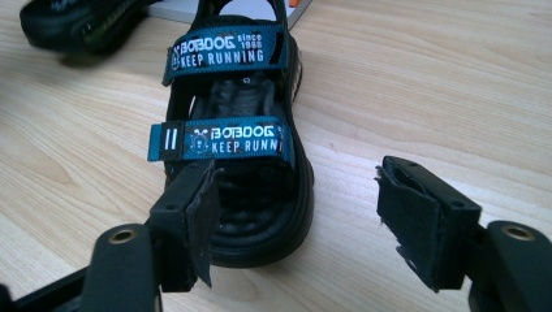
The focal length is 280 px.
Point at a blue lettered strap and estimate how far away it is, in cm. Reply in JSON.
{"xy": [221, 48], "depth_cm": 12.6}
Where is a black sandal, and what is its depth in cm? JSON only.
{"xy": [232, 72], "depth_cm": 13.1}
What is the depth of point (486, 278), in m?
0.06
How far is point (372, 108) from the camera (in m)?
0.20
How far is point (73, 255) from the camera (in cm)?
17.1
